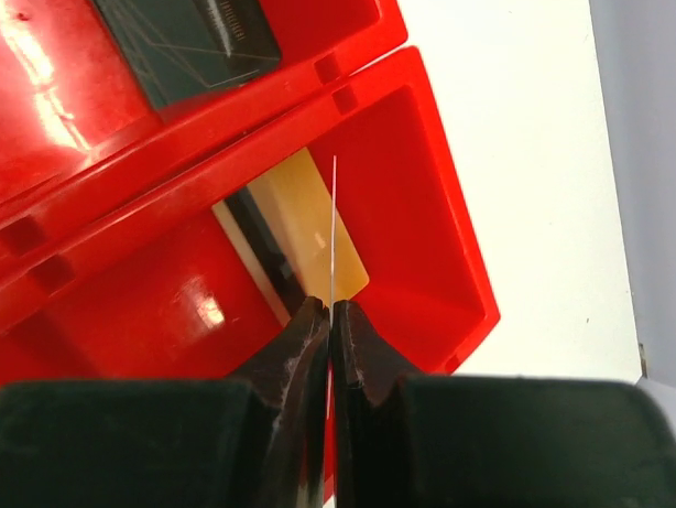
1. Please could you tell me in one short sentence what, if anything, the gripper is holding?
The gripper is holding something very thin and pale, seen as a narrow line between its fingers.
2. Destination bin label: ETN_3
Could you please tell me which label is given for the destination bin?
ETN_3
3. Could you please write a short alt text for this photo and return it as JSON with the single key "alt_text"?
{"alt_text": "A gripper with dark fingers above red bins holding flat items, with a white surface beside them"}
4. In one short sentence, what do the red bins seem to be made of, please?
The red bins seem to be made of shiny plastic.
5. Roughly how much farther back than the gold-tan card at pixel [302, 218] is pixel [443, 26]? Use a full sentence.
The depth of pixel [443, 26] exceeds that of the gold-tan card at pixel [302, 218] by 39 mm.
